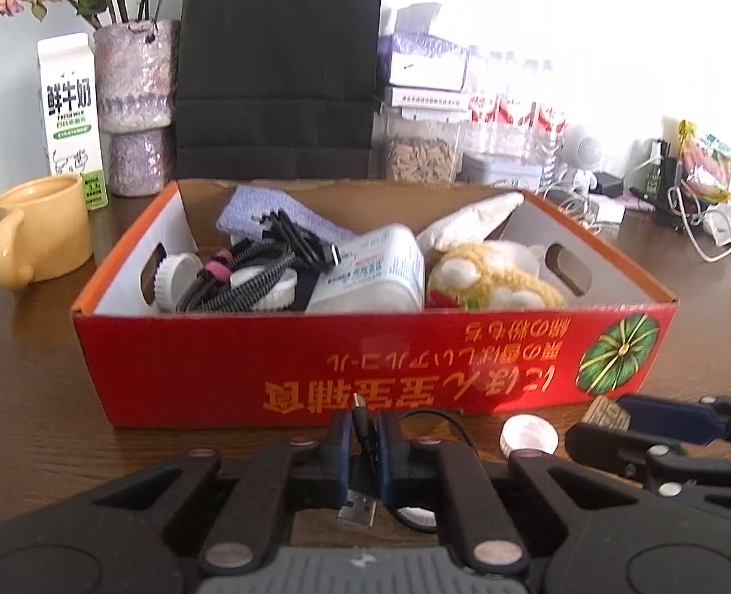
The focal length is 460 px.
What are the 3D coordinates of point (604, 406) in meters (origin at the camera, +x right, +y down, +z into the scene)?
(0.112, 0.051, 0.190)

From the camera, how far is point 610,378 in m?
0.248

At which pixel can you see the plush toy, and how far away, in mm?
(491, 279), 281 mm

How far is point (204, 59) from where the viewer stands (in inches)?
19.47

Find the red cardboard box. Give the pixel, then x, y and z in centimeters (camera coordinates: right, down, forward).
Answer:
(368, 364), at (0.1, 3.1, 20.8)

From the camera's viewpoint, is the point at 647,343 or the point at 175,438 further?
the point at 647,343

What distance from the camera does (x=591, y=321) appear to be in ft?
0.719

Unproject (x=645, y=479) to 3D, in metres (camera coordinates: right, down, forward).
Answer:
(0.099, 0.064, 0.130)

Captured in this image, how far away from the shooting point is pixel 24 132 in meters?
0.573

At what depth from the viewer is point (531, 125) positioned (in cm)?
64.5

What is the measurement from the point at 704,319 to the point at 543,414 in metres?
0.275

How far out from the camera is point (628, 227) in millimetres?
609

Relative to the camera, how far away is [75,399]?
22.6 centimetres

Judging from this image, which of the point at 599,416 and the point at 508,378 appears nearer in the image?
the point at 599,416

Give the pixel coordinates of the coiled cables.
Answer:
(263,283)

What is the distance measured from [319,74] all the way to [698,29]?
0.763 meters

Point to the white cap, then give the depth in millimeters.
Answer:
(529, 434), 221 millimeters

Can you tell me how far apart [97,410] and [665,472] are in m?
0.271

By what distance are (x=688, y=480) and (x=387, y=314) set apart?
0.446 feet

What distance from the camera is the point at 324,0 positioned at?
478 mm

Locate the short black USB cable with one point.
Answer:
(359, 502)

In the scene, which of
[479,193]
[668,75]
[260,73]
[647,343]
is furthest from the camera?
[668,75]
